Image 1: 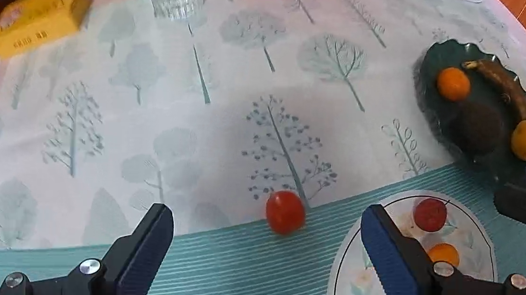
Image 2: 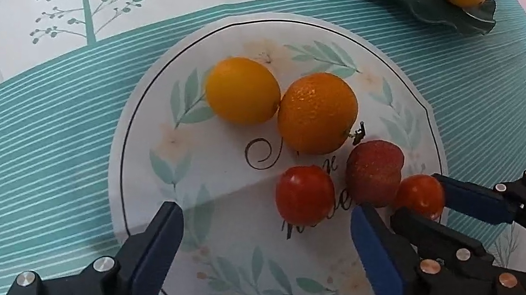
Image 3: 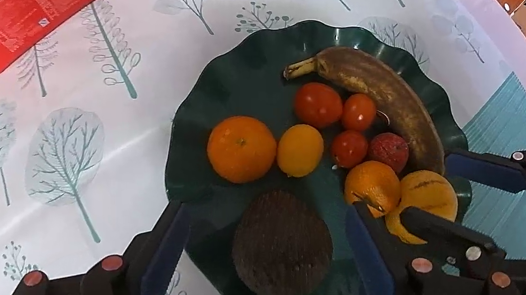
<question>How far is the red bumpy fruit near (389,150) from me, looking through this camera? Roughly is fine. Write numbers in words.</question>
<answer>twenty centimetres</answer>
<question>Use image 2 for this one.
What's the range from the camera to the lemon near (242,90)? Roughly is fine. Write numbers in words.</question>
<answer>thirteen centimetres</answer>
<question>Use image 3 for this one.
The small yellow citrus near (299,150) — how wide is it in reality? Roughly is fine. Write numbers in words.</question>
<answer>three centimetres</answer>
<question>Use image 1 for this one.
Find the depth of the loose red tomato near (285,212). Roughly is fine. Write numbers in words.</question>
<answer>twenty-three centimetres</answer>
